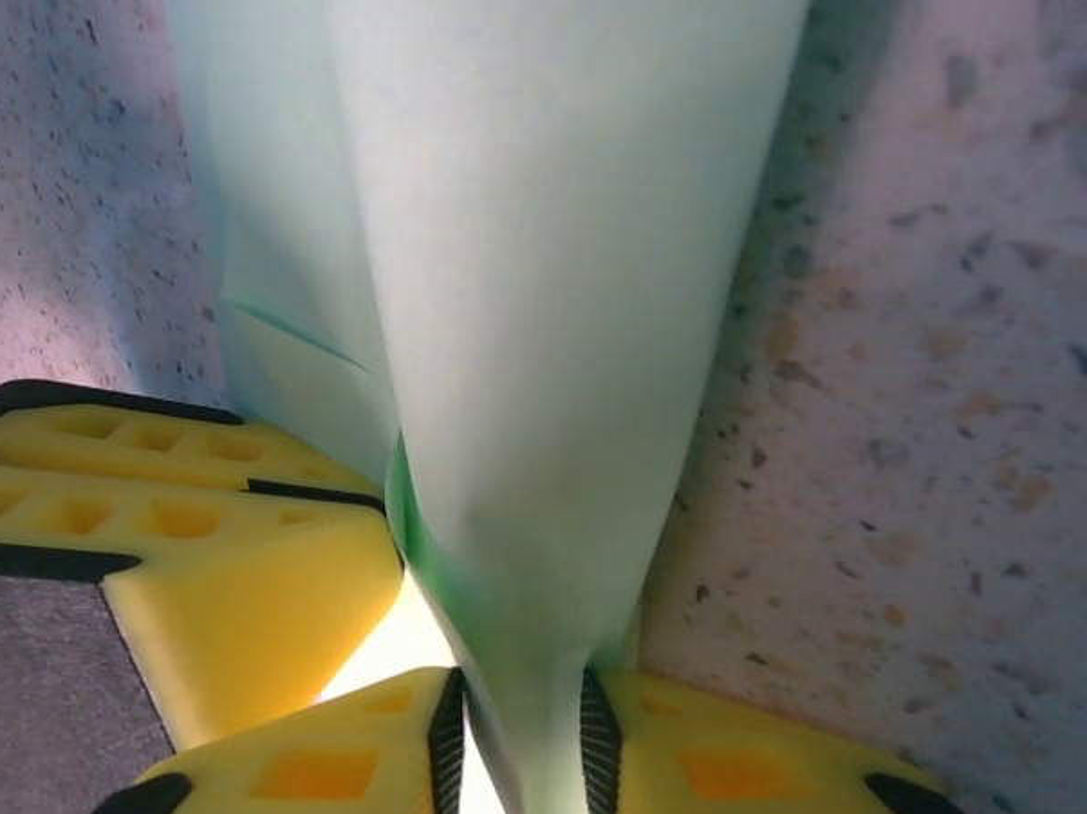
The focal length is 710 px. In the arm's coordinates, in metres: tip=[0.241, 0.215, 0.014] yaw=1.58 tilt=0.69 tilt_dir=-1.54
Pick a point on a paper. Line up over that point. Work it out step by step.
Paper: pixel (551, 159)
Where the gripper would land: (538, 685)
Error right in the image ≈ 0.000 m
Error up in the image ≈ 0.066 m
Image right, in the arm's axes = (cos(yaw), sin(yaw)) = (cos(1.58), sin(1.58)) = (-0.009, 1.000)
Image up, in the arm's axes = (-sin(yaw), cos(yaw)) = (-1.000, -0.009)
Move = error right × image right + error up × image up = 0.000 × (-0.009, 1.000) + 0.066 × (-1.000, -0.009) = (-0.066, -0.001) m
Target = tip + move = (0.241, 0.215) + (-0.066, -0.001) = (0.175, 0.214) m
Length of the move = √((-0.066)² + (-0.001)²) = 0.066 m
Lined up before the move (within 0.02 m)? 0.066 ≥ 0.02, so no
